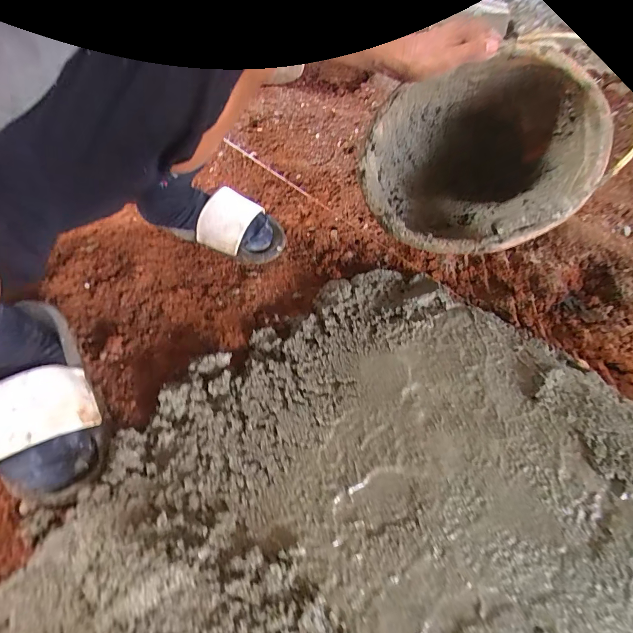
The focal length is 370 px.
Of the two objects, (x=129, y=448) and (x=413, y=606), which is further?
(x=129, y=448)

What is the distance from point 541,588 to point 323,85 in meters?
1.091

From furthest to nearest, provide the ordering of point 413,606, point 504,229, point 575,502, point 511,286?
point 511,286 > point 504,229 > point 575,502 > point 413,606

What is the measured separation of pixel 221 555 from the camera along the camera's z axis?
332 mm

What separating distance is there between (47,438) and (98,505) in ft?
0.298

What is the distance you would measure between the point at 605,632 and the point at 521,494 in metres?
0.114

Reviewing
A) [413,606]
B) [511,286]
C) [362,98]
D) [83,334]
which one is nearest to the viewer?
[413,606]

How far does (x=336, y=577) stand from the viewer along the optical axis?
1.079 feet

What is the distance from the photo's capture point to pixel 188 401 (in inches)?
16.35

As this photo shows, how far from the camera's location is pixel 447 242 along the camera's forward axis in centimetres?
49.1

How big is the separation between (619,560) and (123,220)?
0.792 m

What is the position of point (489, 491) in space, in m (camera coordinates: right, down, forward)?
(0.179, 0.181, 0.383)

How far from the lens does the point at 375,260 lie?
615 mm

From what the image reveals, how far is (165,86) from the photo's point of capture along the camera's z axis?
0.318m

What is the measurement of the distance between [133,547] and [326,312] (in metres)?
0.332

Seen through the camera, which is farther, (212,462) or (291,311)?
(291,311)

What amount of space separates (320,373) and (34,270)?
13.85 inches

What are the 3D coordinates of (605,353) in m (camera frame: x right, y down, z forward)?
(0.433, 0.055, 0.553)

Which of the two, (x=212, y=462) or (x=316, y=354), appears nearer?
(x=212, y=462)

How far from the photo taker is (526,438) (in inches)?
16.38

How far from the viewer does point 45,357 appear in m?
0.412

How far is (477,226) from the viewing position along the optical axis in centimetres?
56.2

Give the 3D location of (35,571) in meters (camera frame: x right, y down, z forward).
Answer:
(-0.243, 0.220, 0.319)
